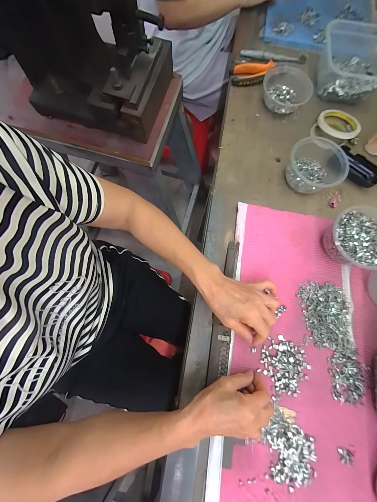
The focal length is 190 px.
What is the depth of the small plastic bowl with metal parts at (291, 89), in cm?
47.2
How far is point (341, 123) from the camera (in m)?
0.460
